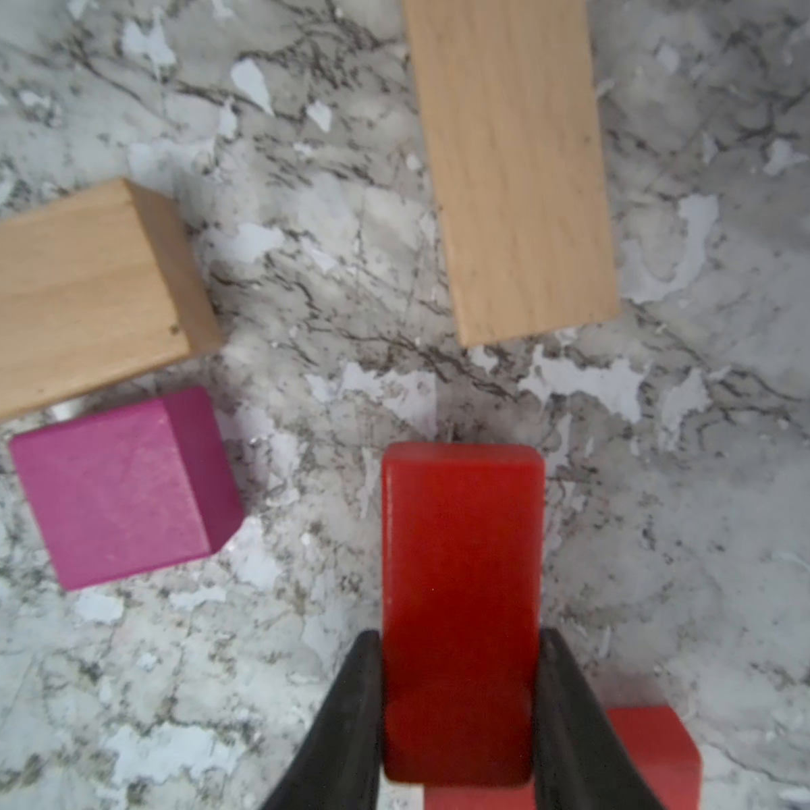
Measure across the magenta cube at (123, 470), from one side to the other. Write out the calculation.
Actual size ≈ 2.9 cm
Edges: (108, 412), (151, 569)
Size in the image = √((151 − 108)² + (569 − 412)²) = 163 px
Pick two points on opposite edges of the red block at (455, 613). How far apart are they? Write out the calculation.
Actual size ≈ 2.7 cm
Edges: (384, 613), (538, 615)
Size in the image = √((538 − 384)² + (615 − 613)²) = 154 px
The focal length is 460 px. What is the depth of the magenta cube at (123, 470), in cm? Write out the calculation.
Depth = focal length × actual size ÷ size in the image = 460 × 2.9 ÷ 163 = 8.2 cm
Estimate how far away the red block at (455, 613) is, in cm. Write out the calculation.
Depth = focal length × actual size ÷ size in the image = 460 × 2.7 ÷ 154 = 8.1 cm
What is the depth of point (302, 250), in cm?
9.1
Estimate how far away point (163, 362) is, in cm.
8.0
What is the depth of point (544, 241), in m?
0.08
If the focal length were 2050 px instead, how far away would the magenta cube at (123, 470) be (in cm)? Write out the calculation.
Depth = focal length × actual size ÷ size in the image = 2050 × 2.9 ÷ 163 = 36.5 cm
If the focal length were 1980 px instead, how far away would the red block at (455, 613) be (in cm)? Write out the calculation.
Depth = focal length × actual size ÷ size in the image = 1980 × 2.7 ÷ 154 = 34.7 cm
